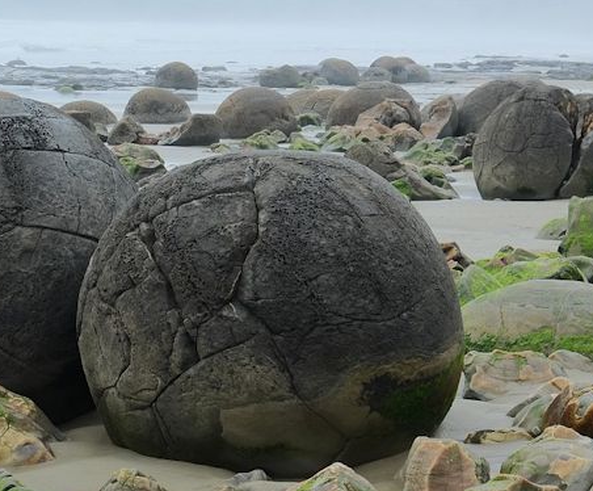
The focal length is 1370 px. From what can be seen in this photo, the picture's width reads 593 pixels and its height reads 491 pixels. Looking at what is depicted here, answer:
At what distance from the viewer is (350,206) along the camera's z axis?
5310 mm

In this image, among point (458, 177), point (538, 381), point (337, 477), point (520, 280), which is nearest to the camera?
point (337, 477)

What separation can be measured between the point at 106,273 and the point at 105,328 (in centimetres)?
22

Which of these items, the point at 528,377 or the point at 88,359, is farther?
the point at 528,377

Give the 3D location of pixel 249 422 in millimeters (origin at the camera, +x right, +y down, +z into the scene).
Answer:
(-175, 665, 5147)

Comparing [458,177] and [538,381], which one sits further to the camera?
[458,177]

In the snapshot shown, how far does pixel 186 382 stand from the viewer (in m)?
5.19

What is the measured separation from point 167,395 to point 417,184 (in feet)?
33.2

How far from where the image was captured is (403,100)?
84.6 feet

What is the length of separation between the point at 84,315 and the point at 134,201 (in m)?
0.51

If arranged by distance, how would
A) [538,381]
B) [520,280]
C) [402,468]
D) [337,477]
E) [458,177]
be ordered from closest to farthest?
1. [337,477]
2. [402,468]
3. [538,381]
4. [520,280]
5. [458,177]

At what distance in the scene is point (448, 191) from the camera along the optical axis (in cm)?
1562

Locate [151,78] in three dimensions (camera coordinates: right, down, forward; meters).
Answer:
(-4.98, -5.74, 46.94)

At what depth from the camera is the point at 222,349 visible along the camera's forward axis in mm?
5127

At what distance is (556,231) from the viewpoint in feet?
39.6

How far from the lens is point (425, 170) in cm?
1659

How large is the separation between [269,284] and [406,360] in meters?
0.61

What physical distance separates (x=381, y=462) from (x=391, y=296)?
0.66 metres

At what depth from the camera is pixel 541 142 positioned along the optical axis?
1472 cm

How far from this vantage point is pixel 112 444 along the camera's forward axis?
5.66 metres

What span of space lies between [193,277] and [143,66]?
2083 inches

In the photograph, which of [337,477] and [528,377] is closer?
[337,477]

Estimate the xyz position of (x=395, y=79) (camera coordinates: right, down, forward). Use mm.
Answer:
(3642, -6119, 50951)
